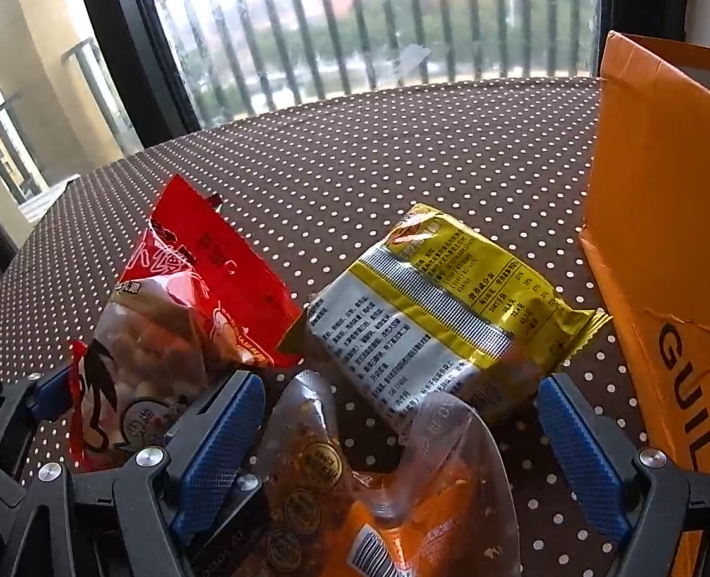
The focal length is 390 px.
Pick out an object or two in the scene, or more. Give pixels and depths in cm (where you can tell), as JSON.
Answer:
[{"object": "red packet", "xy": [213, 250]}, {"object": "yellow packet", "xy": [441, 320], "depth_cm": 12.3}, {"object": "bench", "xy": [403, 143], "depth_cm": 28.1}, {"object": "balcony railing", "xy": [378, 23], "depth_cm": 50.9}]

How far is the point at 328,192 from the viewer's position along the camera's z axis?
258 millimetres

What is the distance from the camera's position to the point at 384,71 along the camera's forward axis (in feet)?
1.881

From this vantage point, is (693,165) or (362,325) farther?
(362,325)

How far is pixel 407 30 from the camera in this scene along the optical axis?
0.514 metres

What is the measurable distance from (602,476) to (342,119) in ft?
1.121

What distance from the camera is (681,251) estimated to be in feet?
0.298

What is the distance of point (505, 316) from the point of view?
118 millimetres

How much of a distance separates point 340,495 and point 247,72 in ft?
2.167

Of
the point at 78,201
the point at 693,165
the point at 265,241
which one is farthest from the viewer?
the point at 78,201

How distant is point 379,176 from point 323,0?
433 mm

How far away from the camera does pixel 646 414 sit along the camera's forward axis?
0.381 feet

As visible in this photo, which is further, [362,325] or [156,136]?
[156,136]

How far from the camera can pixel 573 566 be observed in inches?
3.54

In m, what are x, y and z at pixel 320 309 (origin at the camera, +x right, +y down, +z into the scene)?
(-0.012, 0.007, 0.139)

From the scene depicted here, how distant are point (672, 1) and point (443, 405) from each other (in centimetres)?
62.2

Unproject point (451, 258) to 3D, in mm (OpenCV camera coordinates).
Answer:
(33, -10, 132)

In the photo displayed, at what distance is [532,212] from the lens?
201mm
